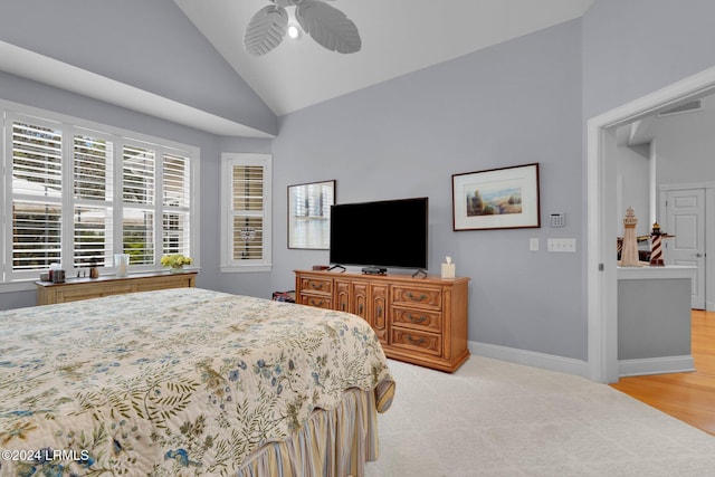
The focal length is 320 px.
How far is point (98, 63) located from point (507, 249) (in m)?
4.31

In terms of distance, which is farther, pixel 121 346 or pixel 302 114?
pixel 302 114

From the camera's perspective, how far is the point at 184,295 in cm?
222

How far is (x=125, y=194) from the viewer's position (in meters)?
3.89

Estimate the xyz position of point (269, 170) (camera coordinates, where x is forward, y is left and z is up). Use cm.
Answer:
(493, 135, 105)

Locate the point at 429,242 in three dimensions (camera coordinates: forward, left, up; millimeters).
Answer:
(3576, -803, -50)

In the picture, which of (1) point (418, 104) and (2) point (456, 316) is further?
(1) point (418, 104)

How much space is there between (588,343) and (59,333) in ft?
11.6

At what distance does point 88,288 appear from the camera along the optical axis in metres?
3.24

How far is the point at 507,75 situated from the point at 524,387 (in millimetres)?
2822

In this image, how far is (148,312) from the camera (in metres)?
1.75

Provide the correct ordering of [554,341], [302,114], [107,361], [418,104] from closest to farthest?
[107,361] → [554,341] → [418,104] → [302,114]

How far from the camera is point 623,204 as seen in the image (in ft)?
19.3

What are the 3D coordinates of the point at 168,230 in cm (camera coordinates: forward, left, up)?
(432, 255, 11)

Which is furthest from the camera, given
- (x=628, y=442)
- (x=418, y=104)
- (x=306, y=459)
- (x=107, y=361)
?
(x=418, y=104)

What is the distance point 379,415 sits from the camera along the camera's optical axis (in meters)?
2.14

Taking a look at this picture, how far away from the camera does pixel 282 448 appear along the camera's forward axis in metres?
1.19

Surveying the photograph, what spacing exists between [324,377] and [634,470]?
1682mm

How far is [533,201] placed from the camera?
297 cm

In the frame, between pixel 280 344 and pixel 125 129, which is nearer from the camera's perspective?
pixel 280 344

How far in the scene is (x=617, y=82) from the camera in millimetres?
2459

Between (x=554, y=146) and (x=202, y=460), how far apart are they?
3309 mm

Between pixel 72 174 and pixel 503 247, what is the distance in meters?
4.57
